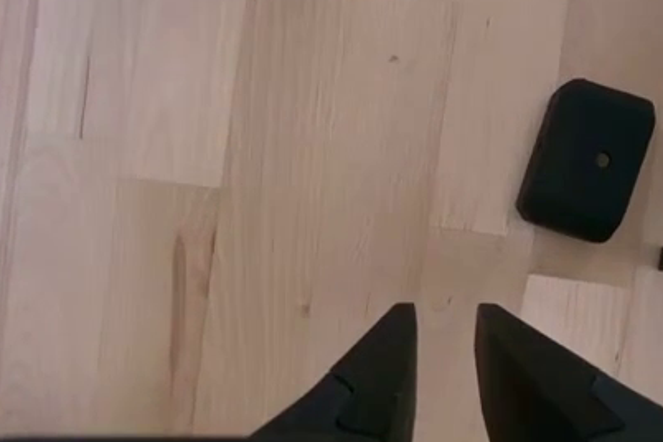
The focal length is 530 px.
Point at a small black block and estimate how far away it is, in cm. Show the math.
Position in the image: (584, 159)
Endpoints: (562, 233), (610, 88)
Size in the image = √((610 − 562)² + (233 − 88)²) = 153 px
Actual size ≈ 6.3 cm
Distance = focal length × actual size / size in the image = 530 × 6.3 / 153 = 21.8 cm
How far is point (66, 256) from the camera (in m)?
0.243
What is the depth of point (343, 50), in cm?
23.6
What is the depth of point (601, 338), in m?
0.240
